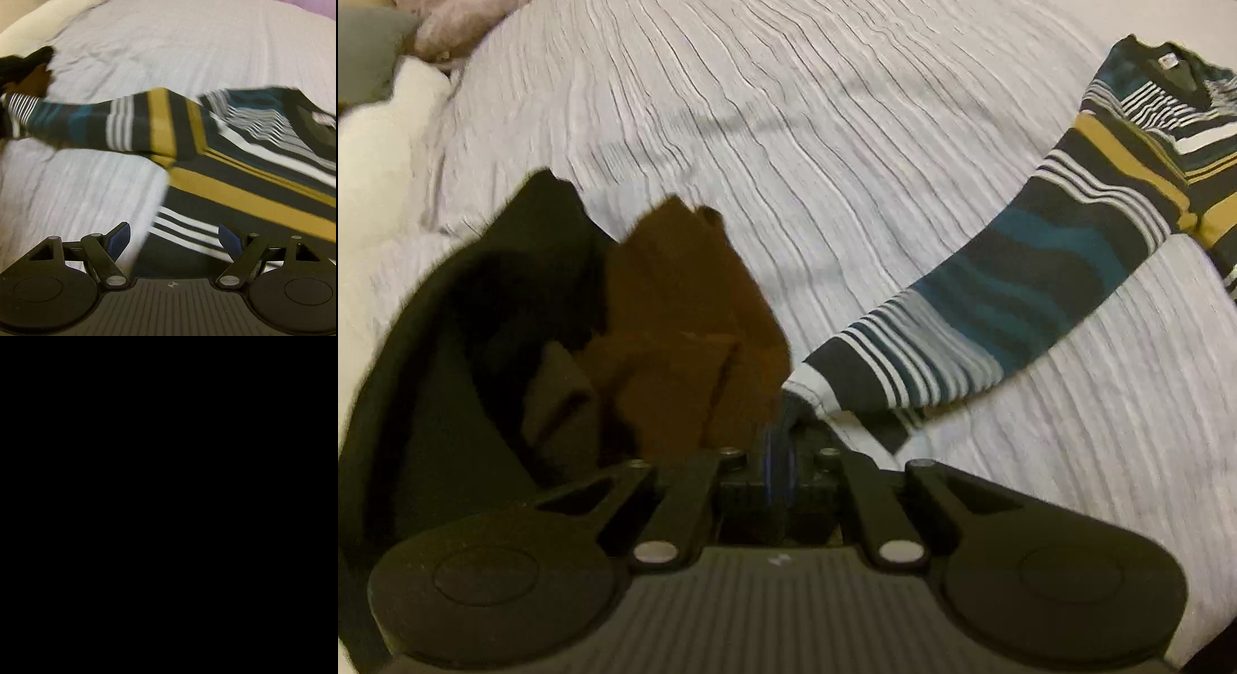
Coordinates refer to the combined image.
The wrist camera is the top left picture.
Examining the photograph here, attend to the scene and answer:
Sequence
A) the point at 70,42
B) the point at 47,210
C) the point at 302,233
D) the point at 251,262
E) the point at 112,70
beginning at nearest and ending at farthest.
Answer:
the point at 251,262, the point at 302,233, the point at 47,210, the point at 112,70, the point at 70,42

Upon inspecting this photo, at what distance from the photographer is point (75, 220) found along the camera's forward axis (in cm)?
25.8

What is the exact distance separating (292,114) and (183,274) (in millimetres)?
300

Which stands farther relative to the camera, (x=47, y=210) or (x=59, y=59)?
(x=59, y=59)

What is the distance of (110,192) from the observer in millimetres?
267

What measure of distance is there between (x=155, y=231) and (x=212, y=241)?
7.1 cm

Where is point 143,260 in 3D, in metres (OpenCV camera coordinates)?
(-0.030, 0.112, 0.217)

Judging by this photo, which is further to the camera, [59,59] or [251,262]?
[59,59]

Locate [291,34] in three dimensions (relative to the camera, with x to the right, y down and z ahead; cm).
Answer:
(37.0, -41.5, 39.2)

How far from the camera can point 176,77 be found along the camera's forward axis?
1.145 ft

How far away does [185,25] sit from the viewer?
0.454m

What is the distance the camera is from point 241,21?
44.0cm

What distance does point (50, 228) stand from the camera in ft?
0.850

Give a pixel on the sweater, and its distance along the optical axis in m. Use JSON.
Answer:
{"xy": [250, 165], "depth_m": 0.247}

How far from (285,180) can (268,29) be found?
493 mm

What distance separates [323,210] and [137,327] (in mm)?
276

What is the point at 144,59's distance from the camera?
39.7 cm

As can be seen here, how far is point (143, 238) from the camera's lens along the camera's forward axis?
0.756 ft
